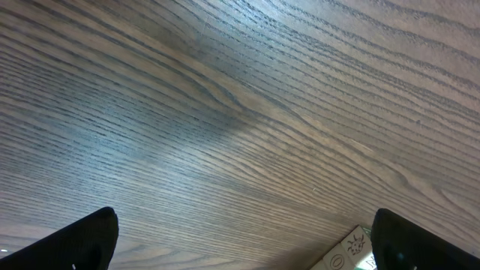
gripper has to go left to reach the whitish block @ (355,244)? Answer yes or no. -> No
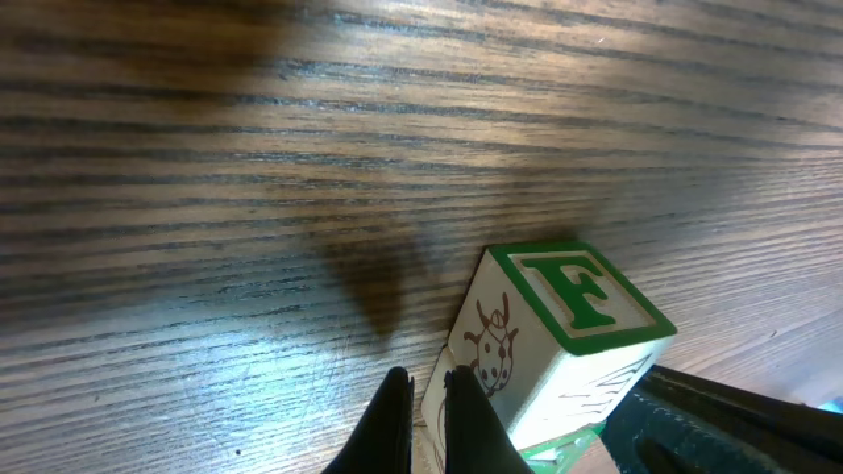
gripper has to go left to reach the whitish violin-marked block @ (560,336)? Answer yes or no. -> No
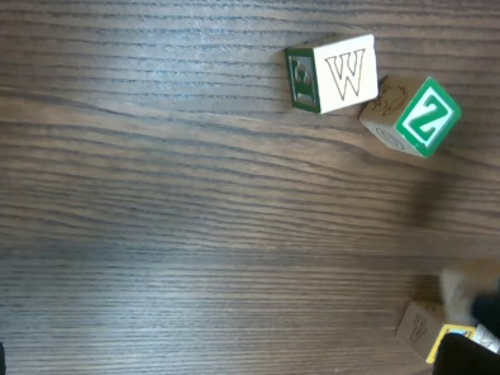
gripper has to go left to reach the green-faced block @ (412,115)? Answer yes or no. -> No
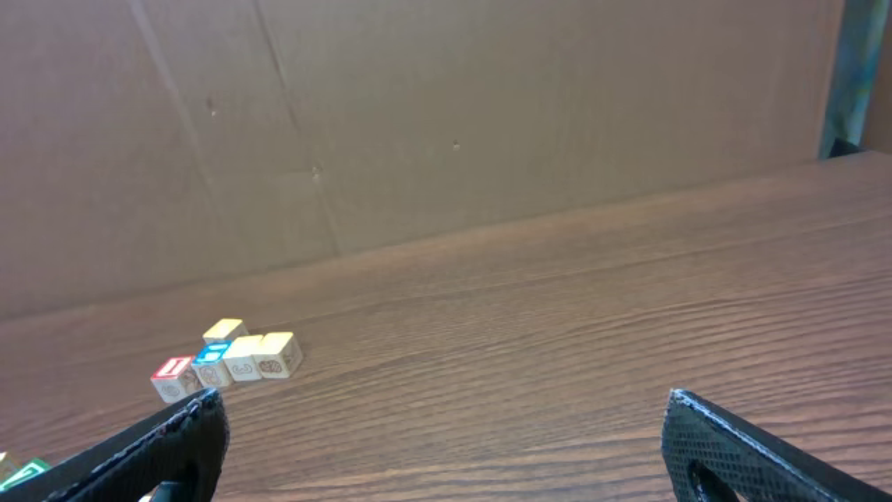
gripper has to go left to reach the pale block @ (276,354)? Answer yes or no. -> Yes
